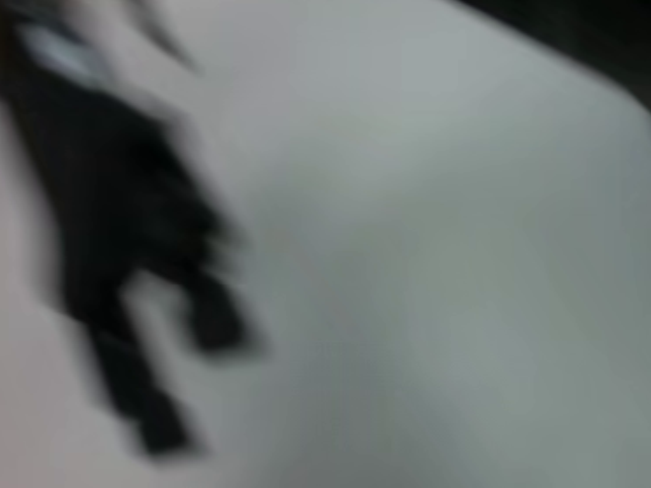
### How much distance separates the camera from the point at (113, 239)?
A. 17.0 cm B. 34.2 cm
B.

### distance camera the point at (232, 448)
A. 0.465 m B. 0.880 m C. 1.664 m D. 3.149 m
A.

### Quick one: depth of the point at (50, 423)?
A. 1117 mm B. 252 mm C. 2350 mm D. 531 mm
D.

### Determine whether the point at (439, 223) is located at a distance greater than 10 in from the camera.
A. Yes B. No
A.

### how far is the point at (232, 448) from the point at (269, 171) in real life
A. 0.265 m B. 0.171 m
B.

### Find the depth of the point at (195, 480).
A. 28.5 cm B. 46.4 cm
B.

